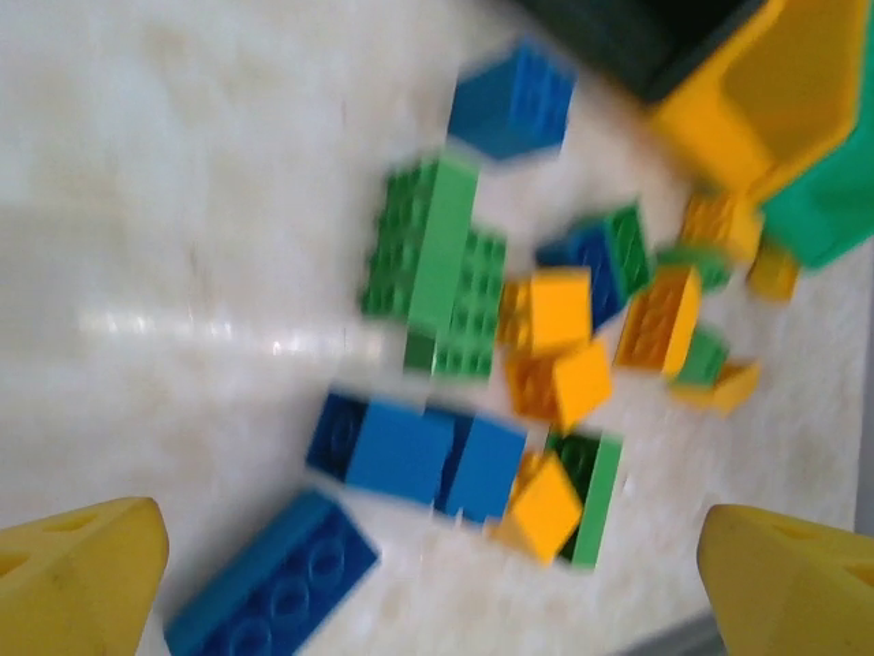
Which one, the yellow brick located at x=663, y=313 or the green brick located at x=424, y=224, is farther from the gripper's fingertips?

yellow brick

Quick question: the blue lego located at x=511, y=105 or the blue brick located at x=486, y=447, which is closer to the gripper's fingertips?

blue brick

